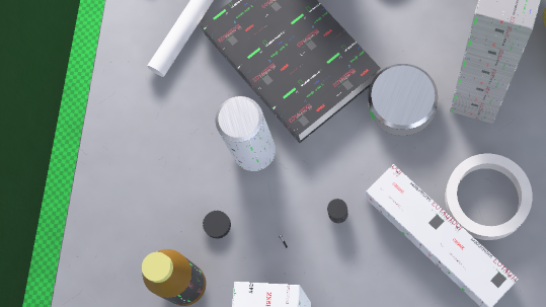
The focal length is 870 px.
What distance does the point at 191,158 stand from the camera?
1093 millimetres

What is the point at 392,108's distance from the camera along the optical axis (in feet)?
3.428

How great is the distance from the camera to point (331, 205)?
102.6 cm

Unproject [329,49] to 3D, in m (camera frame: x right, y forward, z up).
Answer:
(0.070, 1.078, 0.130)

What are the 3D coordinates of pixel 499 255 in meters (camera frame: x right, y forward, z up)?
(0.268, 1.017, -0.121)

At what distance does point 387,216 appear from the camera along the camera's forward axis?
1029mm

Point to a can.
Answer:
(402, 99)

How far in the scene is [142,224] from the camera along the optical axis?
1.077 meters

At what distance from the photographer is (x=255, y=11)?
1103mm

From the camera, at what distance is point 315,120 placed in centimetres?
105.5

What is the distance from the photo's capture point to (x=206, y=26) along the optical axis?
1.105 meters
